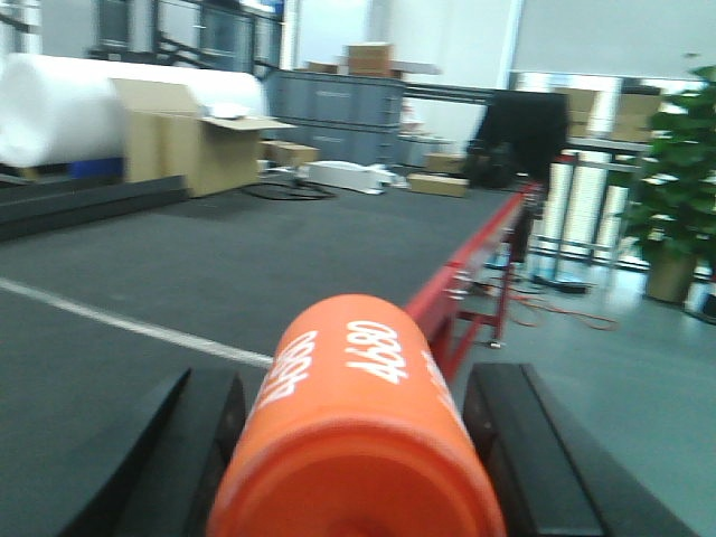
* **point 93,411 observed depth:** 65 cm.
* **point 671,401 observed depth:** 214 cm.
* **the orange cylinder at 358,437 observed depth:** 9 cm.
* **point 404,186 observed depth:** 212 cm.
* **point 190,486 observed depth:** 9 cm.
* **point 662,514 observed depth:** 8 cm.
